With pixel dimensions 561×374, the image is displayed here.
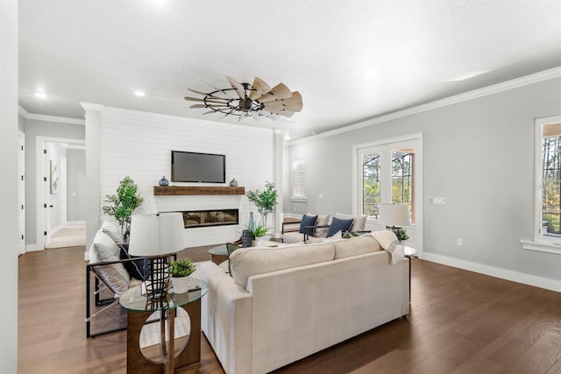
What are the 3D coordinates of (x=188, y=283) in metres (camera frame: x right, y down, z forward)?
(-0.69, 0.73, 2.05)

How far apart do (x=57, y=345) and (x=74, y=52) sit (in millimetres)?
3079

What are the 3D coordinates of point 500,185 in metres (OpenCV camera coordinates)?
(3.29, -0.03, 4.06)

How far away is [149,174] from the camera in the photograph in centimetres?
567

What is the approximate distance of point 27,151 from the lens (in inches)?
223

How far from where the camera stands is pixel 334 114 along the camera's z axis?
18.6 ft

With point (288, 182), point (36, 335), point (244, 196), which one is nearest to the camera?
point (36, 335)

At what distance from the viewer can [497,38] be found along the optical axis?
2.83 metres

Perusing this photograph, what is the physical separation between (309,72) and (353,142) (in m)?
3.21

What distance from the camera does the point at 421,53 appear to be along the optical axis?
3135mm

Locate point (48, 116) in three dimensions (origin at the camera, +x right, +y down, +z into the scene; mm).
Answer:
(-4956, -1499, 5797)

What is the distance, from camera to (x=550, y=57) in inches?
127

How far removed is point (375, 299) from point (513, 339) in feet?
4.16

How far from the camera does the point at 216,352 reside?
2.15 m

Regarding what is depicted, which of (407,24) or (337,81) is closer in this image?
(407,24)

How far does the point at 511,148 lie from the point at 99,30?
5.40 m

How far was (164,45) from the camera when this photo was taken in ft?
9.74

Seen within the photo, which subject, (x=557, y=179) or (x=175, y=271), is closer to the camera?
(x=175, y=271)

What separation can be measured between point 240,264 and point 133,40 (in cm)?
264

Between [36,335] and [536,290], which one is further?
[536,290]

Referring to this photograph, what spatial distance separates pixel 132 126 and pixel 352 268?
17.0 feet

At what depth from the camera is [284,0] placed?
2.27m

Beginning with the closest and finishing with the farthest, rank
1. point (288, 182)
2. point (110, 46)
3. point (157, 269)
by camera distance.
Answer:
point (157, 269) < point (110, 46) < point (288, 182)
